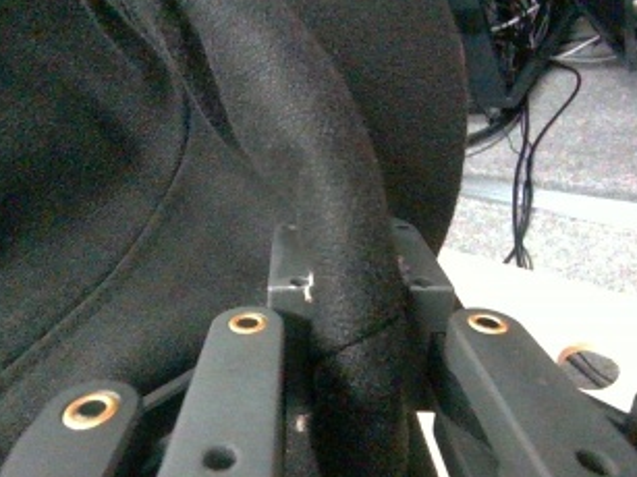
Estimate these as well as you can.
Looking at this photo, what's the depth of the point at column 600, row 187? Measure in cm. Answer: About 132.3 cm
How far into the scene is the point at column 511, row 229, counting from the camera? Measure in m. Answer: About 1.382 m
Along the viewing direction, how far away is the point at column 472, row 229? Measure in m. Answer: About 1.456 m
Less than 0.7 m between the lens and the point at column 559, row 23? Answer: Nope
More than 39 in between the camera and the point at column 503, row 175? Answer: Yep
